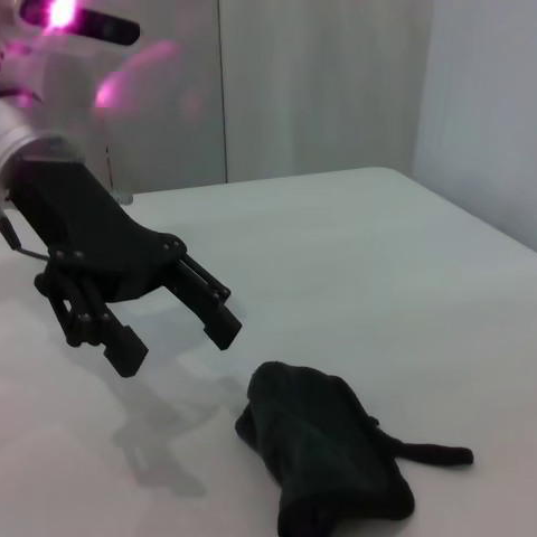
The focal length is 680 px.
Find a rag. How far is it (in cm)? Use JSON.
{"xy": [328, 459], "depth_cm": 34.5}
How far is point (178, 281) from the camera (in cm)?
39.7
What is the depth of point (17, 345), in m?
0.48
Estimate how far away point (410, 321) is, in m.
0.53
